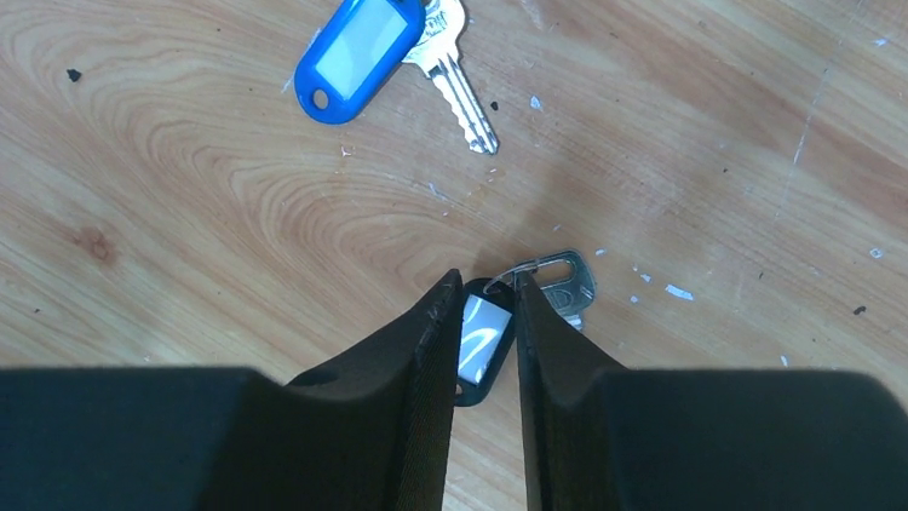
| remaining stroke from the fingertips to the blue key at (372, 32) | 51 millimetres |
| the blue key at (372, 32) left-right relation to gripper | left |
